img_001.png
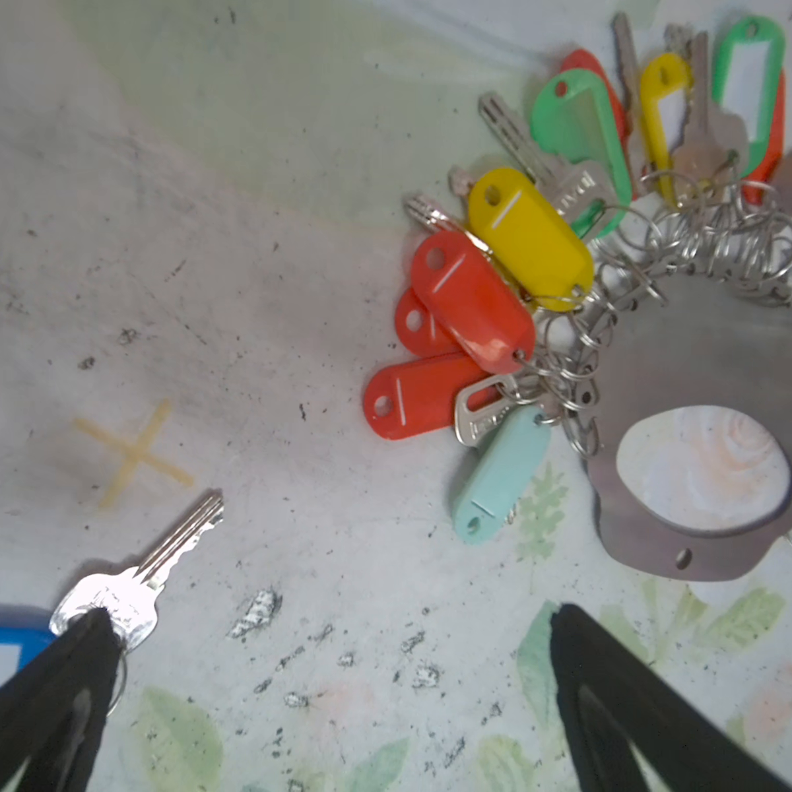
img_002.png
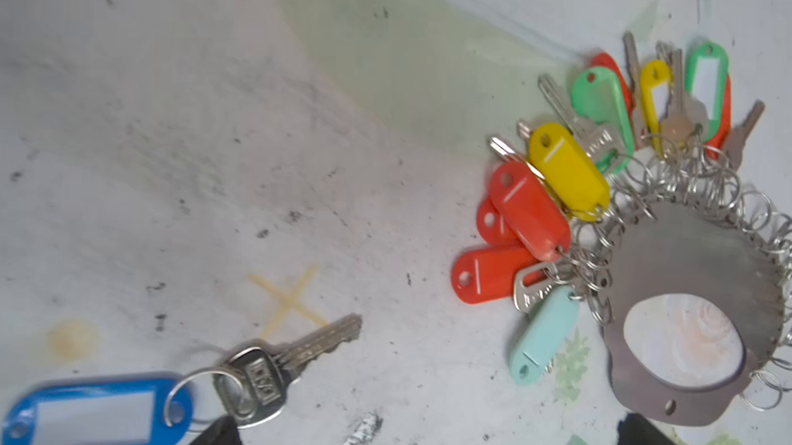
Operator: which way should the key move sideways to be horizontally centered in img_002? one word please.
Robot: left
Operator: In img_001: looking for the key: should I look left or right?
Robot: left
